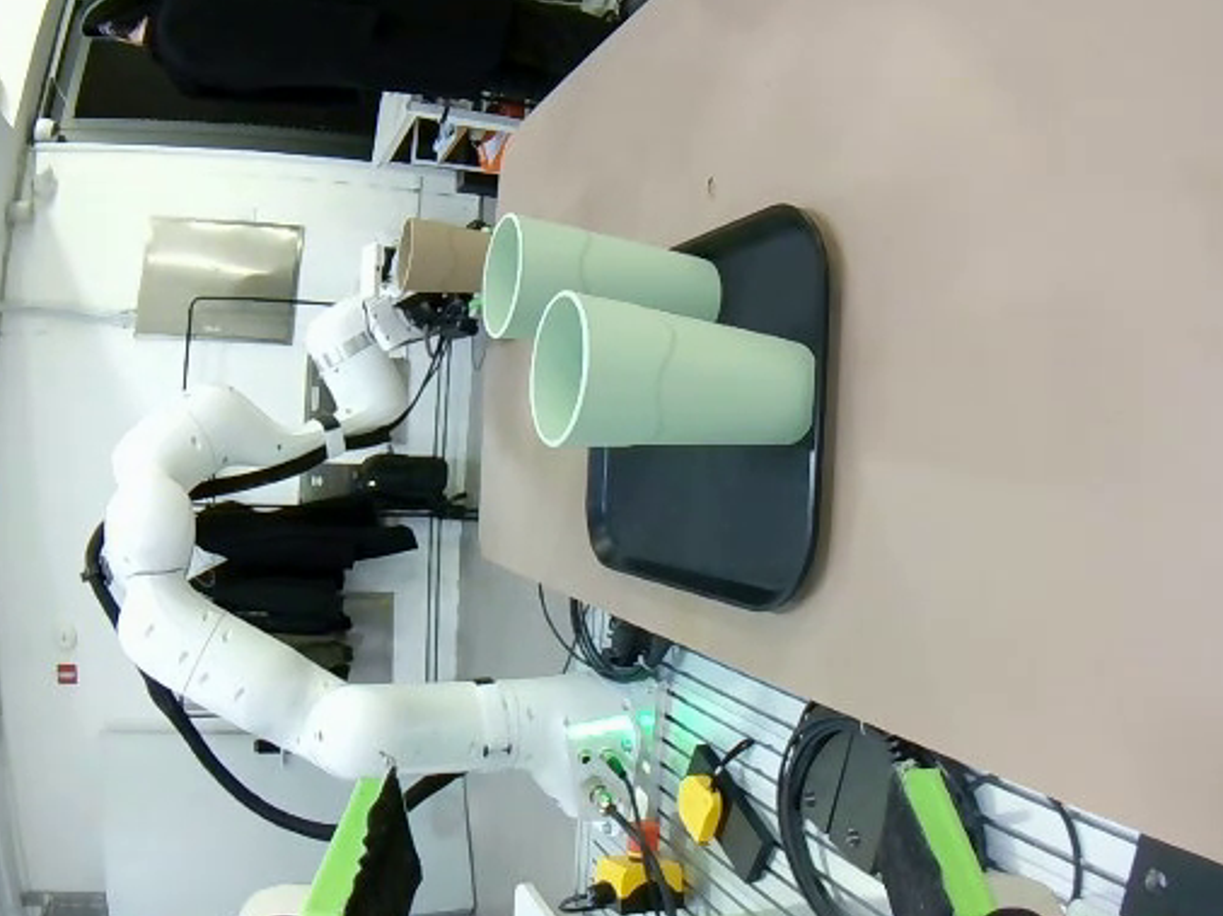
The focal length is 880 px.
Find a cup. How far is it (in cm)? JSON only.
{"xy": [537, 257], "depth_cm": 54.5}
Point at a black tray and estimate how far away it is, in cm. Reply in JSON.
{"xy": [704, 520], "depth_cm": 64.2}
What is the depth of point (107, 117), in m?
3.444
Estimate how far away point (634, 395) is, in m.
0.456
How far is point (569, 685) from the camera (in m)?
1.056
